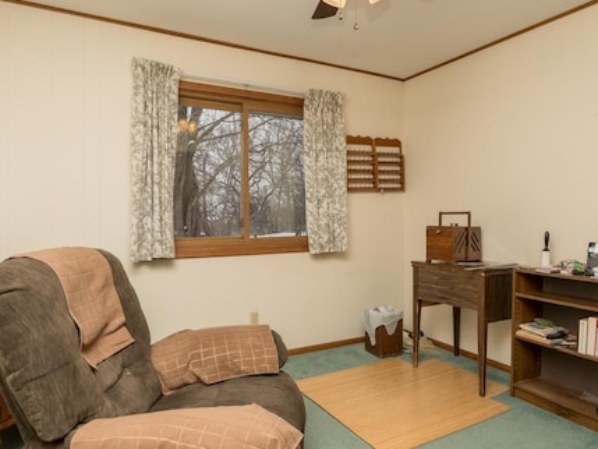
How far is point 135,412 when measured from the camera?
1502 mm

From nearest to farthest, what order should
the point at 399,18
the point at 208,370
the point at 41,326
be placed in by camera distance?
the point at 41,326 < the point at 208,370 < the point at 399,18

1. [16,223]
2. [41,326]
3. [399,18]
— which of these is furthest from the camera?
[399,18]

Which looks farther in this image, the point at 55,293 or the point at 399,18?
the point at 399,18

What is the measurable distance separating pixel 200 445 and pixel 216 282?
2.06m

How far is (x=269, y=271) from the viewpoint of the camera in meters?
3.27

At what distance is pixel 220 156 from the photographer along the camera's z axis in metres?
3.12

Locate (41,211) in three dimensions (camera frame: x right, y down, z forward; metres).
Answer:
(-1.62, -0.08, 2.42)

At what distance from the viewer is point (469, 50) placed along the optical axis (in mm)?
3364

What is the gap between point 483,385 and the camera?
271 cm

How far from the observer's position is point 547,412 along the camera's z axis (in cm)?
253

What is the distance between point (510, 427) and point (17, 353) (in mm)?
2437

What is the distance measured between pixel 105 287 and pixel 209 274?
1316 mm

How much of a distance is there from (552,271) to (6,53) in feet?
11.7

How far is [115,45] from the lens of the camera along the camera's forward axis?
265 cm

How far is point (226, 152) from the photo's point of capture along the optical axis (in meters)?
3.14

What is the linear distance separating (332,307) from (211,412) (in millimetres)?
2501

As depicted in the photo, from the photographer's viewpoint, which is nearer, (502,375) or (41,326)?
(41,326)

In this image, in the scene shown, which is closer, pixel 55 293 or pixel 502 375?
pixel 55 293

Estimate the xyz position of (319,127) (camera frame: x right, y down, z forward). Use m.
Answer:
(0.16, -0.81, 3.38)

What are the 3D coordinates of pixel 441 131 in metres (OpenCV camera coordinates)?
(1.23, -0.82, 3.65)

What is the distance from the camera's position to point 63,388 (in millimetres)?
1164

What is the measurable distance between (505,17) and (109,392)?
3212 mm
